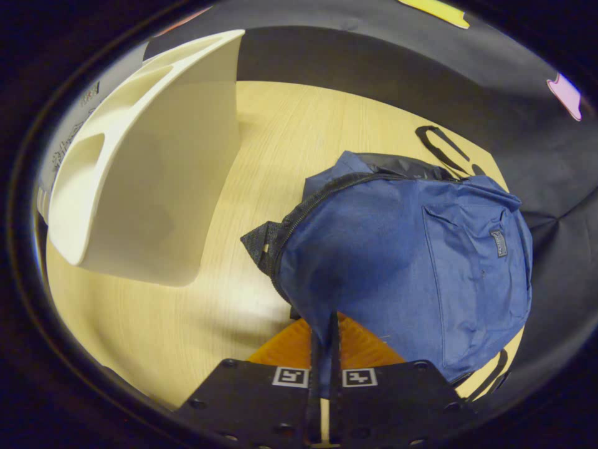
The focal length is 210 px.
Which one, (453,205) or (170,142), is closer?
(170,142)

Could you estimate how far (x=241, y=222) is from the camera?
0.238 metres

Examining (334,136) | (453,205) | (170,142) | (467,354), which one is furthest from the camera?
(334,136)

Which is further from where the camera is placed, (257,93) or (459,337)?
(257,93)

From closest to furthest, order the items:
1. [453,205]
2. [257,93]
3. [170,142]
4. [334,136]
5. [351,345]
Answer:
[351,345]
[170,142]
[453,205]
[334,136]
[257,93]

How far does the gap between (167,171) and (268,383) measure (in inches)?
5.91

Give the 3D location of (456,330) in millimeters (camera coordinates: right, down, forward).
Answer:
(179, 135, 152)

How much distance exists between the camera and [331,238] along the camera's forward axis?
0.614 feet

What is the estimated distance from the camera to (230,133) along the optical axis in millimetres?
219

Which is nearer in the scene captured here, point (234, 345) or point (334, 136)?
point (234, 345)

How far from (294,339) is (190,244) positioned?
0.146 metres

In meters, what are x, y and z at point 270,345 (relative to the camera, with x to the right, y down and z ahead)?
(-0.018, 0.071, 0.090)

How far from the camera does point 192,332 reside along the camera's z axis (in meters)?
0.177

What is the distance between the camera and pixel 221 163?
225 millimetres

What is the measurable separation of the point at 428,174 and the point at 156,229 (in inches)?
13.34

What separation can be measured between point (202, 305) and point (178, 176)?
0.499 ft

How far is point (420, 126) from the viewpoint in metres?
0.383

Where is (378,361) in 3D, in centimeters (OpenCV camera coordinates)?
(3.5, 7.2, 7.0)

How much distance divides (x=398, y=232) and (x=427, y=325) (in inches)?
4.75

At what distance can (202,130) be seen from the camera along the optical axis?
147 mm

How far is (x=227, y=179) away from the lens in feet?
0.862

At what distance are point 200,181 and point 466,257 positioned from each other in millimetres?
332

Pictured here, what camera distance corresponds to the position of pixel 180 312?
185 mm
